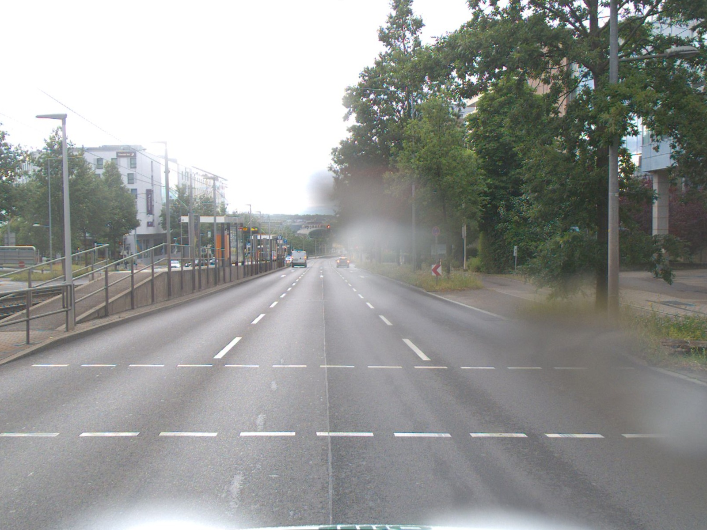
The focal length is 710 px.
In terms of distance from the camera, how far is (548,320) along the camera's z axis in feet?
53.8

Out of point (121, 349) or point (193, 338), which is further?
point (193, 338)

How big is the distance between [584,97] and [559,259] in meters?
3.54

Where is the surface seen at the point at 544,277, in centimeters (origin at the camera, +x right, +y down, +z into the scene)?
(454, 29, 1708)

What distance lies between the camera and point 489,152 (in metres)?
50.6

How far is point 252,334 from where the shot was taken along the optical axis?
14.7 metres

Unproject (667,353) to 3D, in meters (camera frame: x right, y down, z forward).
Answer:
(4.85, 1.32, 11.17)

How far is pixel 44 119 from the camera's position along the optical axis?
13993mm

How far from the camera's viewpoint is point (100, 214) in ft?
259

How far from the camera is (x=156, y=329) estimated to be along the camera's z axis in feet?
50.1

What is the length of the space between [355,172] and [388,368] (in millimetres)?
36483

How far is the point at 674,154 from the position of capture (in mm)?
15628

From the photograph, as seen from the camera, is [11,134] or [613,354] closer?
[613,354]

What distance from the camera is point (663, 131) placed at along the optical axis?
16.0 meters

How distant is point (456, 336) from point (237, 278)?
3046cm

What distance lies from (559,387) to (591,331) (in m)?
5.15

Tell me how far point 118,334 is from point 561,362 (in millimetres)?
8614

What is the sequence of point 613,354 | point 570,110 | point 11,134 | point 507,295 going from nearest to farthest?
point 613,354, point 570,110, point 507,295, point 11,134

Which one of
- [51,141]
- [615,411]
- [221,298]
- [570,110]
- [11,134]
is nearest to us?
[615,411]

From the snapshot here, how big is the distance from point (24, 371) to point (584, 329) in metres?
10.3

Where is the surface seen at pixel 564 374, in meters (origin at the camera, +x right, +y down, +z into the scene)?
(2.88, 1.43, 9.83)

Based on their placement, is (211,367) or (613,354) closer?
(211,367)

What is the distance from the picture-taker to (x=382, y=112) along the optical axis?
43.5 metres
